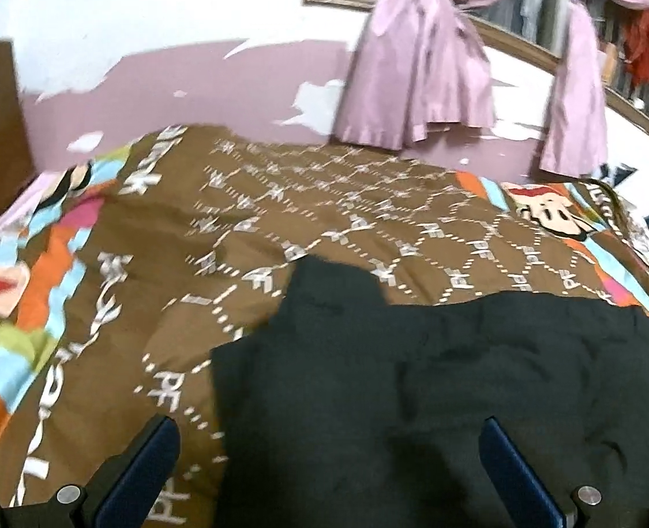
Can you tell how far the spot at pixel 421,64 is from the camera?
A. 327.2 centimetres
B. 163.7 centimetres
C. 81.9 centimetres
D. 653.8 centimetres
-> C
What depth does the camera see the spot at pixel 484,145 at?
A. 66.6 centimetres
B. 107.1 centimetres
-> B
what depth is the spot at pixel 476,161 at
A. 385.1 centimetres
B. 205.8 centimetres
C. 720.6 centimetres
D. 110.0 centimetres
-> D
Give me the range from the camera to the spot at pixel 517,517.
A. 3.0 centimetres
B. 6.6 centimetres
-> B
